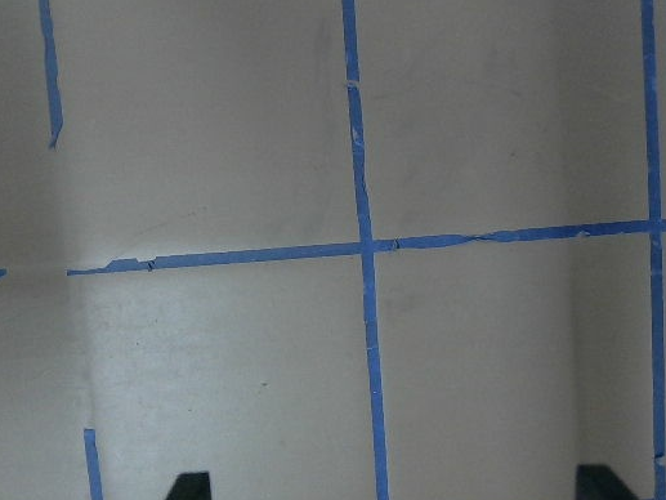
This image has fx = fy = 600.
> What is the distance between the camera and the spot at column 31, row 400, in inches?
It's 20.1 inches away.
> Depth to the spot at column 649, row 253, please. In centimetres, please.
Somewhere near 48.7 centimetres.
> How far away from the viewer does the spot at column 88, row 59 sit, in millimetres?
It's about 491 millimetres away.
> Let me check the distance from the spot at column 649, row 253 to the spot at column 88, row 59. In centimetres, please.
My estimate is 48.3 centimetres.
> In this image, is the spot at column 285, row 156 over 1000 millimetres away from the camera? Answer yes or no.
no
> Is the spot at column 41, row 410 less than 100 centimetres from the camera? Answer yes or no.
yes
